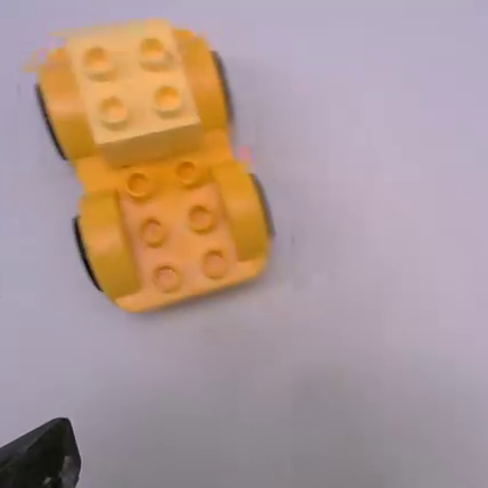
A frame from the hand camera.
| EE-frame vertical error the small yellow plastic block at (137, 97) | up: 6 cm |
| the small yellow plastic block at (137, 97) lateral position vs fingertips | left: 5 cm |
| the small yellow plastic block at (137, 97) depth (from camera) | 13 cm |
